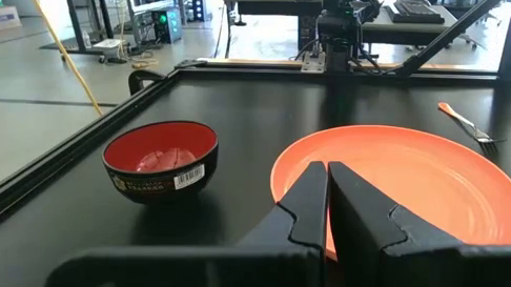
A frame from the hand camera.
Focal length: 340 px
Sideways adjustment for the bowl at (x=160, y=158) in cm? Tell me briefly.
16.7 cm left, roughly.
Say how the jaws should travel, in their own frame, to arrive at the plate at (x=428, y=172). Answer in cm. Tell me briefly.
It's 14.5 cm right, 14.1 cm down and 26.2 cm forward.
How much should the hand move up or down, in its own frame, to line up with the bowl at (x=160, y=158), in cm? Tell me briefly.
You'd move 11.8 cm down.
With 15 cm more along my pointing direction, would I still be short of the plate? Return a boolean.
True
